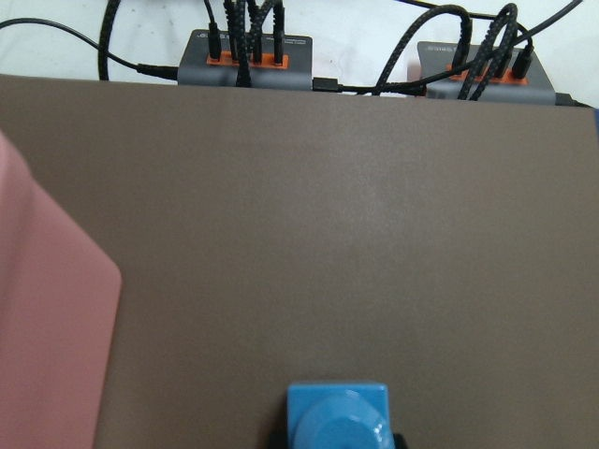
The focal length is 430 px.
Does point (582, 61) lie farther from the camera than point (489, 315)?

Yes.

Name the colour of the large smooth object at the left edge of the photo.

The object is pink.

Depth comparison between point (287, 383) and the spot at (337, 421): which is farther?

Point (287, 383).

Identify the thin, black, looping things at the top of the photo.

They are cables.

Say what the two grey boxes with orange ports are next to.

The far edge of the brown surface

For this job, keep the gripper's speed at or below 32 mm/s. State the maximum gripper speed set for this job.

The maximum gripper speed is 32 mm/s.

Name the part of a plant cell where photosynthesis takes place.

The chloroplast

Tell me the distance from the viewpoint to point (327, 35). (in millimetres)

359 mm.

